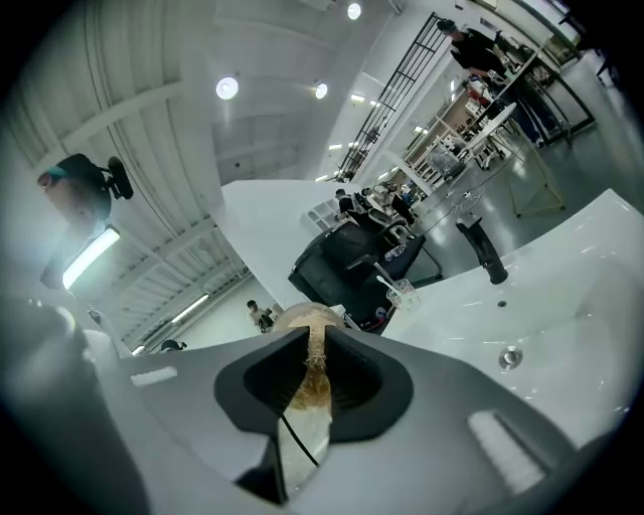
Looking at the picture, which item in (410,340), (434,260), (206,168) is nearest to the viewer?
(410,340)

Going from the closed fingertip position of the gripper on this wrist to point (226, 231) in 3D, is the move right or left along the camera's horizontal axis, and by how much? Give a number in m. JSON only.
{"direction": "left", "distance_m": 1.219}

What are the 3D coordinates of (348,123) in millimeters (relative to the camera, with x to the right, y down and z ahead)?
(1362, -5534, 5317)

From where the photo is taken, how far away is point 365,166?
5.52 meters

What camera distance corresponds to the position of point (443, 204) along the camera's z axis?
2601 mm

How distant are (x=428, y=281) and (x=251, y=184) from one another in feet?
12.45

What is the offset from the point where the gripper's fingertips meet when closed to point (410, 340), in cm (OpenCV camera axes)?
(26.5, 19.2, 24.2)

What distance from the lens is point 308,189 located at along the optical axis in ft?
12.31

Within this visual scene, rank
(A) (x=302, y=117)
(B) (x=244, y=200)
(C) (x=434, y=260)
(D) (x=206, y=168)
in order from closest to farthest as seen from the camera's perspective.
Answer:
1. (C) (x=434, y=260)
2. (D) (x=206, y=168)
3. (B) (x=244, y=200)
4. (A) (x=302, y=117)

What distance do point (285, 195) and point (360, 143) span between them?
4598mm

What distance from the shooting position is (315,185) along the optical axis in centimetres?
391.1

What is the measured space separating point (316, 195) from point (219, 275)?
10.786 feet

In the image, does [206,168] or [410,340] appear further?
[206,168]

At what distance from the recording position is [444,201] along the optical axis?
2.68m

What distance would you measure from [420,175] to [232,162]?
683.1 centimetres

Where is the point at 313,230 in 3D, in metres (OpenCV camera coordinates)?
(-0.074, -0.451, 3.187)

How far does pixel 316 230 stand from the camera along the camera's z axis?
3.14 metres

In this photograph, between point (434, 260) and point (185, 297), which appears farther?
point (185, 297)

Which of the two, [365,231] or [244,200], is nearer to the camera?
[365,231]

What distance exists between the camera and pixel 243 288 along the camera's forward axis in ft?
13.89

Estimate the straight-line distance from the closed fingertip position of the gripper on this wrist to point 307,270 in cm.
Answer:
153.7

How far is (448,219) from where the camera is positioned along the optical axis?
192.1 cm

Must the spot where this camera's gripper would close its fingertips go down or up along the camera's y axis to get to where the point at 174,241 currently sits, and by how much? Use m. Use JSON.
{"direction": "up", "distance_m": 0.211}

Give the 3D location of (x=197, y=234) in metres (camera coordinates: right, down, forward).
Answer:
(-1.865, -0.271, 2.028)

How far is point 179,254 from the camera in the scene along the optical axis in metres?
2.25

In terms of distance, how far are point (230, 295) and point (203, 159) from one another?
383.9cm

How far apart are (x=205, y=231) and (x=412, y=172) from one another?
20.364ft
